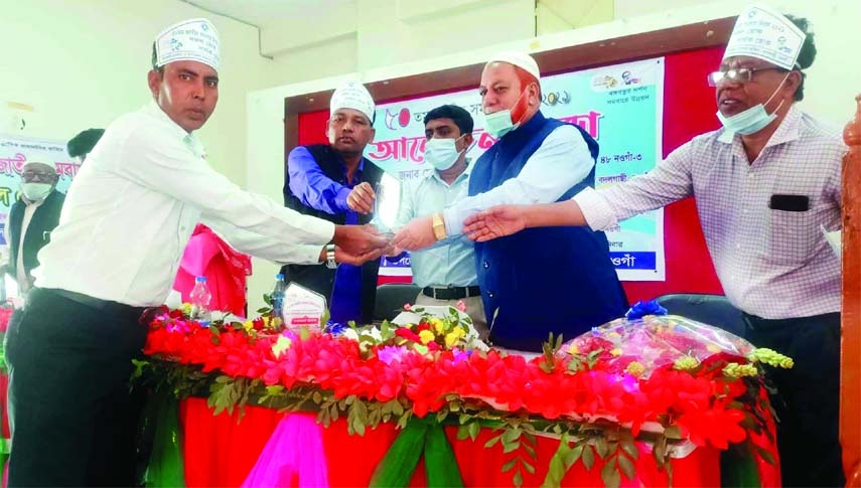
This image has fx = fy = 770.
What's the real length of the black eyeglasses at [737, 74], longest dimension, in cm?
18 cm

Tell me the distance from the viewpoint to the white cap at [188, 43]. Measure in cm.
205 cm

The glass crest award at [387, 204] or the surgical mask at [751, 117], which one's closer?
the surgical mask

